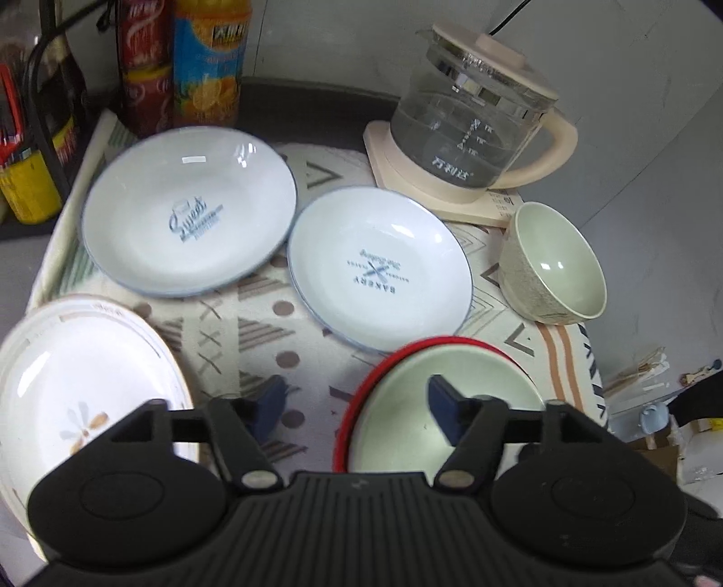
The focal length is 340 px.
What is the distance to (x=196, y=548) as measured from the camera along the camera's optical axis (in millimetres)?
39

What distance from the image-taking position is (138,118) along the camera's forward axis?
279 mm

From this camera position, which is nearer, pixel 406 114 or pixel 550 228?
pixel 406 114

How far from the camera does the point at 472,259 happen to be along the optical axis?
363 mm

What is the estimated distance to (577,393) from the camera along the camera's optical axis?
32.8 centimetres

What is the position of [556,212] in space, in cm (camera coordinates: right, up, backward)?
(24.4, 10.7, -35.0)

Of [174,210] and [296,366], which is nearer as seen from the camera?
[296,366]

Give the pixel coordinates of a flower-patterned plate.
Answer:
[72,389]

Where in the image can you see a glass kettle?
(470, 122)

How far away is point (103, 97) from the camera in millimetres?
250

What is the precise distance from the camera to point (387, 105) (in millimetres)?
413

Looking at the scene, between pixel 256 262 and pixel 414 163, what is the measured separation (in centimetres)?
19.8

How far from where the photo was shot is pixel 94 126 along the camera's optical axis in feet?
0.730

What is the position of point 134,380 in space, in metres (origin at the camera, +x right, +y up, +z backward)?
(-0.158, -0.058, -0.196)

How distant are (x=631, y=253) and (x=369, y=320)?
2.897 feet

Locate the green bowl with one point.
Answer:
(399, 414)

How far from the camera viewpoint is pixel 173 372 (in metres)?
0.194

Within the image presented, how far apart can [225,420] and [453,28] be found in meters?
0.374

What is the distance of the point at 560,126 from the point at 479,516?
38.9cm
